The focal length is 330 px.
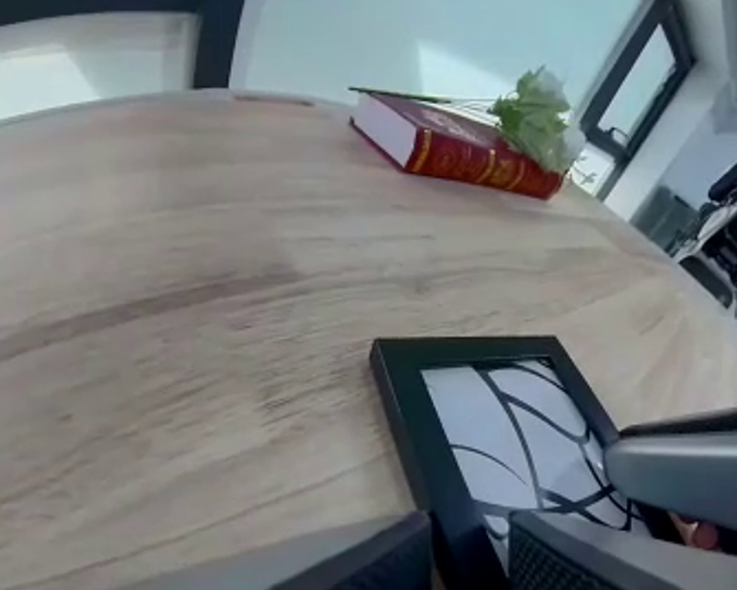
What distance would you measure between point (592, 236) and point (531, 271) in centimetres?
24.5

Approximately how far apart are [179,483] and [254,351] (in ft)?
0.193

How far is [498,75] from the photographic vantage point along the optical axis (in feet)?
3.579

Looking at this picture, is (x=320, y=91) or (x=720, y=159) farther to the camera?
(x=720, y=159)

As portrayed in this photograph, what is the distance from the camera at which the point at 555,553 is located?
2.40 inches

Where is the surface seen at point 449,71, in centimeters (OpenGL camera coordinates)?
(22.6, 75.0, -100.8)

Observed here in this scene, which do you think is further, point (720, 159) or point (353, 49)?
point (720, 159)

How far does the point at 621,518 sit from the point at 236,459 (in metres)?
0.153

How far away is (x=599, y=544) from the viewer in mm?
55

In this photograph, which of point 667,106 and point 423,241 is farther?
point 667,106

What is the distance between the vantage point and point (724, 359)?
0.259 metres

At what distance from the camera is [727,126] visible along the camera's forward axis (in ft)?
5.594

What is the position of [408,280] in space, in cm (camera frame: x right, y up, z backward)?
(2.3, 0.9, -20.2)

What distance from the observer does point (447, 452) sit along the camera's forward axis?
0.376 ft

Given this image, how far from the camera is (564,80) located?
1225 millimetres

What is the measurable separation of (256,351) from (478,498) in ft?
0.349

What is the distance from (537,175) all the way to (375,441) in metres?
0.432

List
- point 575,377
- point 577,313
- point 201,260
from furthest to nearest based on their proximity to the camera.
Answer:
point 577,313 > point 201,260 > point 575,377

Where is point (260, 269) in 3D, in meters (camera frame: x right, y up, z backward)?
(-0.056, 0.014, -0.181)

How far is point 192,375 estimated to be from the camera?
0.126 metres

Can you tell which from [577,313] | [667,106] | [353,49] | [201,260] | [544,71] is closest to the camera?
[201,260]

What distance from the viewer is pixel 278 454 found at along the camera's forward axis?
10.9 centimetres

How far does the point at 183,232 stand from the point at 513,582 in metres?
0.230
